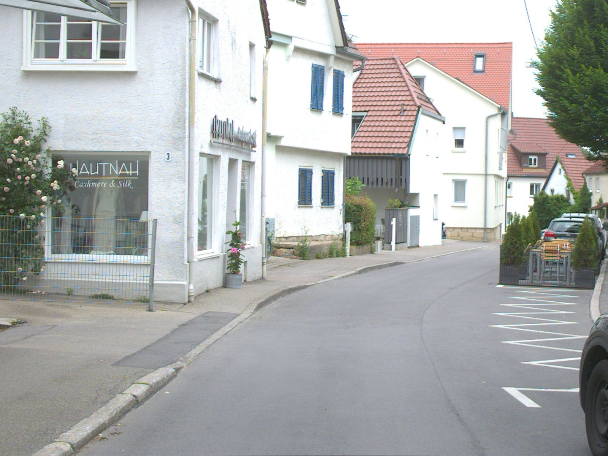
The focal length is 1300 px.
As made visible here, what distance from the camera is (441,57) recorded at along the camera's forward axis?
261 ft

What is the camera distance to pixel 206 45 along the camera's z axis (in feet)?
66.1

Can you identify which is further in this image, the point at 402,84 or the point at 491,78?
the point at 491,78

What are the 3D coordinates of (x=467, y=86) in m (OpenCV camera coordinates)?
(9.12, -7.84, 72.32)

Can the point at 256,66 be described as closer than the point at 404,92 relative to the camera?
Yes

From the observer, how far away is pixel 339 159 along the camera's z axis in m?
39.4

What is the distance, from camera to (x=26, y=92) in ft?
66.6

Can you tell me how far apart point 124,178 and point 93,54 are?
325 cm

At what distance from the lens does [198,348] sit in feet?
48.8

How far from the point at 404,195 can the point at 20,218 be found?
36.4 meters

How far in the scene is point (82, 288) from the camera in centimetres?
2010

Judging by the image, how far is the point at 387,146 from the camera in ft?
175

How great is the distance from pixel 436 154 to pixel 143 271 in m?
36.5

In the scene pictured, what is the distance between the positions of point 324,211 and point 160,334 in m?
22.5

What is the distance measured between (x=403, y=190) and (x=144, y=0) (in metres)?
36.0

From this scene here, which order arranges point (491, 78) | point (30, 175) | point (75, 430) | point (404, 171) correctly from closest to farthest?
point (75, 430), point (30, 175), point (404, 171), point (491, 78)

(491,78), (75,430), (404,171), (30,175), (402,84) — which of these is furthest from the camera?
(491,78)

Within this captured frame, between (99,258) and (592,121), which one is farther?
(592,121)

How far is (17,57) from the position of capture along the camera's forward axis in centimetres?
2030

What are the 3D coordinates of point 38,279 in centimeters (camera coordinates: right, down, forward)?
(-404, 79, 1991)

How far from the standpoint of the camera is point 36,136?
66.2 feet

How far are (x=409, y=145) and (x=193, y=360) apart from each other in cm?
3990

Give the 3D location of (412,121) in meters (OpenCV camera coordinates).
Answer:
(4.50, -4.40, 54.14)
